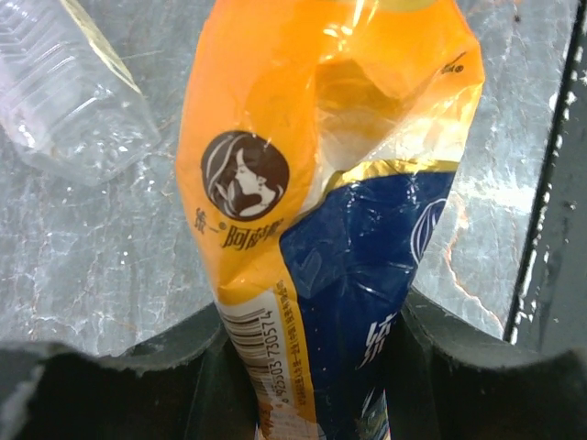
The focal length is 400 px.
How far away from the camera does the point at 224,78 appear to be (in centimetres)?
6.9

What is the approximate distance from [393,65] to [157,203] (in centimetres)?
28.9

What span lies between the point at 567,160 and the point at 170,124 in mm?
301

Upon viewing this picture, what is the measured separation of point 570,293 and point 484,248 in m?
0.062

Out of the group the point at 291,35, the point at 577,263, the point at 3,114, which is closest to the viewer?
the point at 291,35

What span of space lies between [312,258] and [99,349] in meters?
0.308

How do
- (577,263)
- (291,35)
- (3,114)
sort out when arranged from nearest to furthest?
(291,35), (577,263), (3,114)

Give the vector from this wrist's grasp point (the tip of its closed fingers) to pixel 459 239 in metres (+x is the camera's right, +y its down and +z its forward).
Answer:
(0.106, -0.005, 0.121)

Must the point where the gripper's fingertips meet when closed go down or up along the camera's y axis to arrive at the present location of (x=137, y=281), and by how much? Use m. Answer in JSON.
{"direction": "down", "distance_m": 0.030}

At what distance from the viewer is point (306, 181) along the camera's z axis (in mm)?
70

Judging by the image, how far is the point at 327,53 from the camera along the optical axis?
64 mm

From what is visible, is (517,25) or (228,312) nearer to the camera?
(228,312)

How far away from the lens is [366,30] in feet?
0.212

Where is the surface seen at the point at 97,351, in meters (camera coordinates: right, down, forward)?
(-0.153, 0.103, 0.323)

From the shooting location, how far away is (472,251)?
10.52 inches

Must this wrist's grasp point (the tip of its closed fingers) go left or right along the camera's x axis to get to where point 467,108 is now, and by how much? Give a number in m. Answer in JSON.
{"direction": "right", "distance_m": 0.022}

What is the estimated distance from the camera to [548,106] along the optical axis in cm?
26.6

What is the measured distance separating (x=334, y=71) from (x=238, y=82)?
0.054 feet

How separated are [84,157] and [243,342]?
261 millimetres

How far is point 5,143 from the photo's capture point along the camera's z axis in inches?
14.47

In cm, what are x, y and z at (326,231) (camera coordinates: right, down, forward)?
(0.6, 0.2, 7.4)

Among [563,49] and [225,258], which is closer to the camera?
[225,258]

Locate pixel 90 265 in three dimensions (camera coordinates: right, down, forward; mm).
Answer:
(-163, 37, 334)

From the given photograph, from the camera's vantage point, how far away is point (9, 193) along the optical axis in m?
0.360

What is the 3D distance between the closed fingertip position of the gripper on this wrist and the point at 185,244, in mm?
193

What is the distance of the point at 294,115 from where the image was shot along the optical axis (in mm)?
66

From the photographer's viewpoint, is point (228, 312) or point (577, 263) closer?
point (228, 312)
